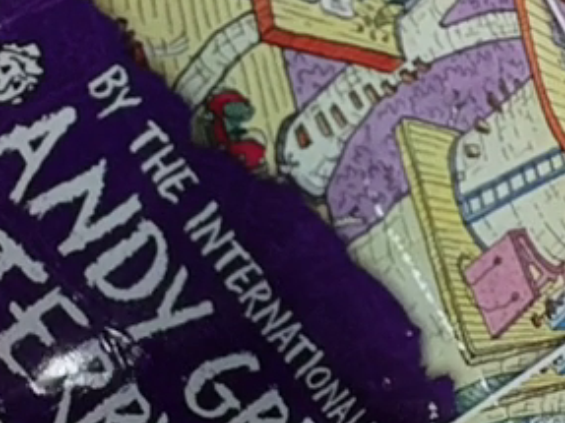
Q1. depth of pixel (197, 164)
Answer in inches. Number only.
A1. 2.9

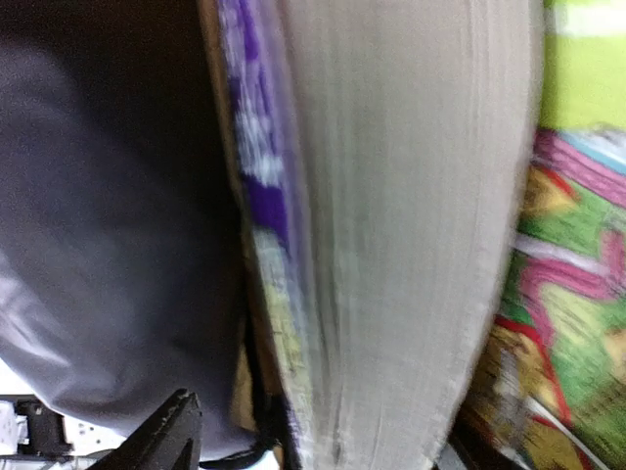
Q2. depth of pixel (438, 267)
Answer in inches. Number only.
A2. 2.2

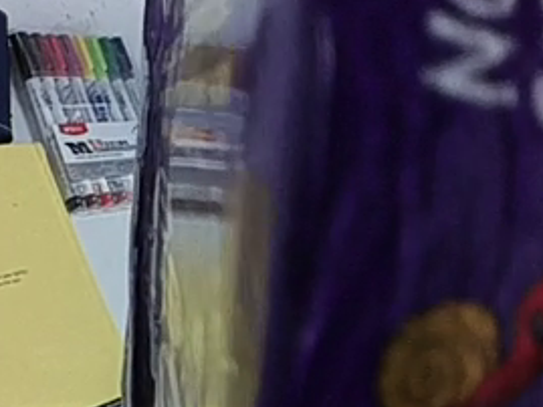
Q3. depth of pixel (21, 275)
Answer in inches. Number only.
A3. 14.6

